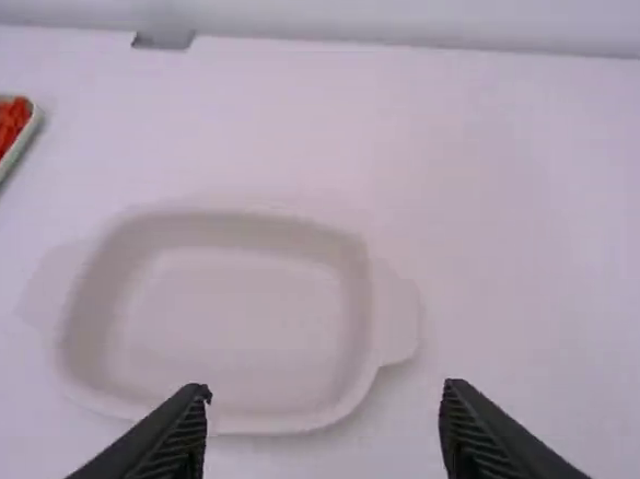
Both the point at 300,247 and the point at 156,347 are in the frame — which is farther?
the point at 300,247

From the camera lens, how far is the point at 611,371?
0.27 m

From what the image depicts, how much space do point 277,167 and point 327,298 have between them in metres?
0.13

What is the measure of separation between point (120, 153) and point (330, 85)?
0.695ft

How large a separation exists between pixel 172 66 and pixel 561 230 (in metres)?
0.41

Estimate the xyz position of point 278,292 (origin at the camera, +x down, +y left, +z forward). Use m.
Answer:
(0.037, 0.029, 0.303)

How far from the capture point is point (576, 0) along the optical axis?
0.44 metres

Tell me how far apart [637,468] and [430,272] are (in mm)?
166

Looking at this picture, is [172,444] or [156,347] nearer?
[172,444]

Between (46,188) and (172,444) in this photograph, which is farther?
(46,188)

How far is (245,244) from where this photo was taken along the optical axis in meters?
0.32

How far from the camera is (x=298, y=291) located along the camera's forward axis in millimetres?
303

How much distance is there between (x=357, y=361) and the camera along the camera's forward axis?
0.25 metres

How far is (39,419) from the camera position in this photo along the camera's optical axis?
0.26 m

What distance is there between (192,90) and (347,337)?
0.992ft

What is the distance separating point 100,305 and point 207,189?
12.6 centimetres

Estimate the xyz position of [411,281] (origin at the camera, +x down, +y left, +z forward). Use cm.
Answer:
(3.1, -6.7, 31.0)

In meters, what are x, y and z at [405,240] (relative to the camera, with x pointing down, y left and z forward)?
(0.000, -0.066, 0.332)

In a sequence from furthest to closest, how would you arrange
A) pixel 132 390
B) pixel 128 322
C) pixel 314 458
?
pixel 128 322 → pixel 132 390 → pixel 314 458

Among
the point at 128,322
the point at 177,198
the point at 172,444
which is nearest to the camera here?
the point at 172,444

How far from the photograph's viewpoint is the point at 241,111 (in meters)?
0.42

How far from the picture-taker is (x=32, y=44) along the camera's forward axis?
47.5 cm

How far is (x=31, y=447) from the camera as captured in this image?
0.25 meters
